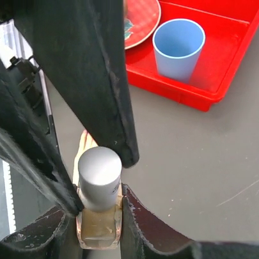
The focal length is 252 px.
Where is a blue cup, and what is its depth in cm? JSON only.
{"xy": [179, 38], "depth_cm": 46.6}
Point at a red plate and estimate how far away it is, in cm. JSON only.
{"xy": [141, 16], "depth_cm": 61.2}
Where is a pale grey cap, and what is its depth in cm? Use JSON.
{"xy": [100, 174], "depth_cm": 8.4}
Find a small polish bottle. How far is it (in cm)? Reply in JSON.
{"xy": [98, 225], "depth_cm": 10.9}
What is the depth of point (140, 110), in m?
0.541
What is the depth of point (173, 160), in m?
0.491
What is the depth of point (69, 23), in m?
0.069
